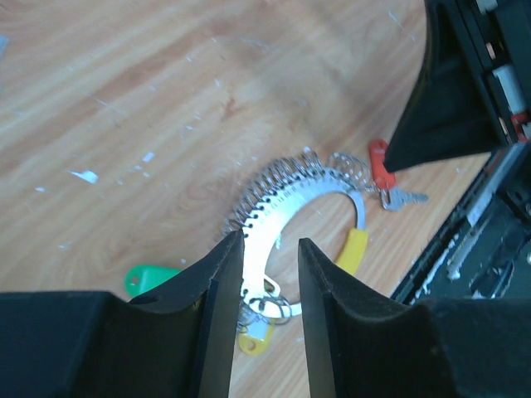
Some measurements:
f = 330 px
Measured from the camera, what are the coordinates of the silver key along x right, y down, z forward? Please use centimetres. (11.1, -0.3, 28.9)
Vector, fingertips to the yellow handle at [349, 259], camera axes x right, y down, z forward, centimetres. (6.4, 2.7, 11.0)
